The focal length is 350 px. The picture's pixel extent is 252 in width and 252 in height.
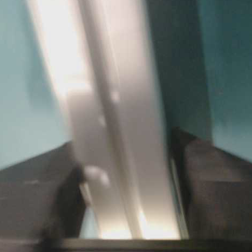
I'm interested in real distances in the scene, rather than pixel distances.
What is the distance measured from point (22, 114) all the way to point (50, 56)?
0.246 feet

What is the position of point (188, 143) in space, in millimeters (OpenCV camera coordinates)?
(22, 6, 121)

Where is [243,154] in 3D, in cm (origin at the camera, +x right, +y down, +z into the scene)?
(5.6, 1.3, 16.5)

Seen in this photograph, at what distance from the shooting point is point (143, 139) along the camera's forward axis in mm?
113

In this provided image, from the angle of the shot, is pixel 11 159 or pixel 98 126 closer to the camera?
pixel 98 126

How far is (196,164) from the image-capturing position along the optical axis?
10.1 centimetres

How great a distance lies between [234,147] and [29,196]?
0.109 metres

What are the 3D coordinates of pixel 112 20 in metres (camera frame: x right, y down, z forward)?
(-0.004, -0.031, 0.101)

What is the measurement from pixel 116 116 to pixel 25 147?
87 mm

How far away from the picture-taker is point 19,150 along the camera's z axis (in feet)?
0.598

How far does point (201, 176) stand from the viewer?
9.3cm

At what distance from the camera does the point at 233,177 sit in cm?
9.2

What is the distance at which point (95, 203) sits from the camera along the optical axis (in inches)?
4.82

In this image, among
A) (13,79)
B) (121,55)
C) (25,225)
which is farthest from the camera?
(13,79)

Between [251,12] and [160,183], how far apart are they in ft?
0.254

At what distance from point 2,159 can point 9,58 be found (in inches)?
2.19

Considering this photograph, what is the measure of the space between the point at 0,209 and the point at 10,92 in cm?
10.0

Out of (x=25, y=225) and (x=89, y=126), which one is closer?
(x=25, y=225)

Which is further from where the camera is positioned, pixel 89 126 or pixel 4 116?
pixel 4 116

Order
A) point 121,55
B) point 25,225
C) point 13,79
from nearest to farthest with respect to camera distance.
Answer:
point 25,225 < point 121,55 < point 13,79

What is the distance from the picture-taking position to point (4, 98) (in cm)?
17.1

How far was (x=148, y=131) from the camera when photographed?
0.365 feet

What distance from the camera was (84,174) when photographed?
0.119 metres
